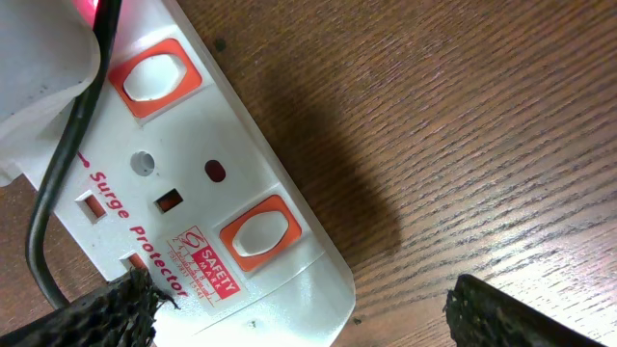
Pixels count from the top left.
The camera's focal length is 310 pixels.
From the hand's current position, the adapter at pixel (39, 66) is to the left.
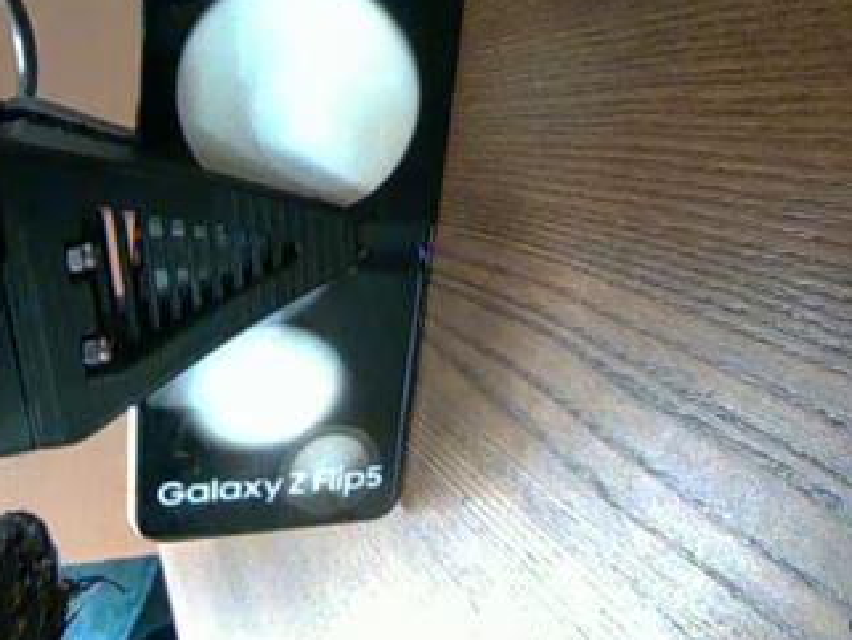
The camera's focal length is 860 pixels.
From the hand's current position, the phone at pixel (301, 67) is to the left.
